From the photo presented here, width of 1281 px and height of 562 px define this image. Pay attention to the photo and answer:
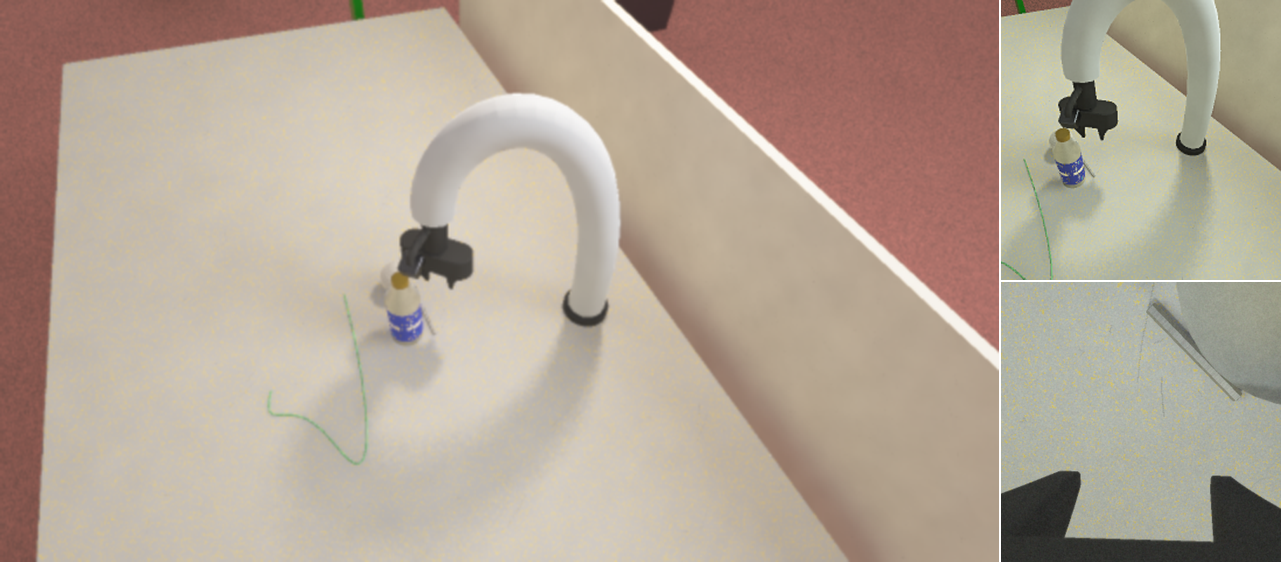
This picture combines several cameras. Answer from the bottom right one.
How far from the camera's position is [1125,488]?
0.234 meters

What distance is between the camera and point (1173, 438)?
21.8cm

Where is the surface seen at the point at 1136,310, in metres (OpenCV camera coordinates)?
(-0.002, -0.058, 0.197)

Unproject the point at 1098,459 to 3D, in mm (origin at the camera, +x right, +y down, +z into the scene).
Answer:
(-25, 23, 230)

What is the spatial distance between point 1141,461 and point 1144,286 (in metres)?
0.099

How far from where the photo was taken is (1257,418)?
0.206 meters

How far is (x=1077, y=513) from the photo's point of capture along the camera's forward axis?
0.803 ft

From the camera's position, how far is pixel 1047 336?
0.209 meters

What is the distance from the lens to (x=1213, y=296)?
0.066 m

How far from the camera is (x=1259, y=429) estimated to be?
0.684 feet

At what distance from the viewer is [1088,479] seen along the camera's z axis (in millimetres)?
235

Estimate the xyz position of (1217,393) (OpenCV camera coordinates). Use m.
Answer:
(0.043, -0.016, 0.205)

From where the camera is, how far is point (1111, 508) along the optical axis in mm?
240
